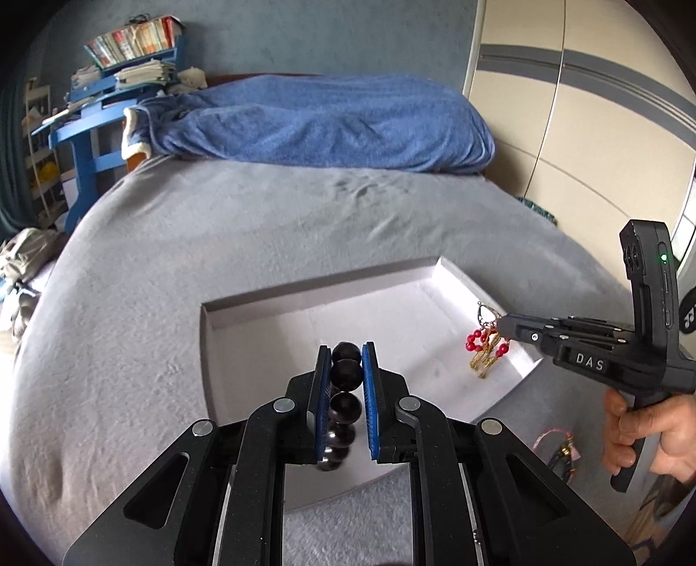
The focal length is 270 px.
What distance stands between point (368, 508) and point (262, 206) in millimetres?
482

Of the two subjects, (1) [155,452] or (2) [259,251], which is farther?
(2) [259,251]

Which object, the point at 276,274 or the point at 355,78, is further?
the point at 355,78

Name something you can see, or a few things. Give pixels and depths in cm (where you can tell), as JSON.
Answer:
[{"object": "pink trinket", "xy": [561, 453]}, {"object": "red-bead ornament", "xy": [485, 348], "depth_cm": 21.2}, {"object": "bed", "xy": [218, 244], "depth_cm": 36.2}]

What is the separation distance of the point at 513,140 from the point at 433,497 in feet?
5.960

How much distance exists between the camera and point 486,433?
2.39 inches

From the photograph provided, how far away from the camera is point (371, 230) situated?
0.448 metres

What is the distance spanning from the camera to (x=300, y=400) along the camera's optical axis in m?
0.086

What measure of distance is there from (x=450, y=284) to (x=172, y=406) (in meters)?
0.334

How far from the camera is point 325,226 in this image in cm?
44.1

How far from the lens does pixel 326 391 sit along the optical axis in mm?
94

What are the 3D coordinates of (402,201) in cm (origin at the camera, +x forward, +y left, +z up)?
(57.9, -12.4, 19.6)

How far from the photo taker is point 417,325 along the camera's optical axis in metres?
0.283

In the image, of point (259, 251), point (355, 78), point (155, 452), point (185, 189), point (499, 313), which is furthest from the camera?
point (355, 78)

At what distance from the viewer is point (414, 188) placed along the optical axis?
2.247 feet

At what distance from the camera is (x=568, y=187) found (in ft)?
3.132

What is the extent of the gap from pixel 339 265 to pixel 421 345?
0.516 feet

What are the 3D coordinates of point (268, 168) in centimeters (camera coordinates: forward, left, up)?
(68.7, 22.6, 34.0)
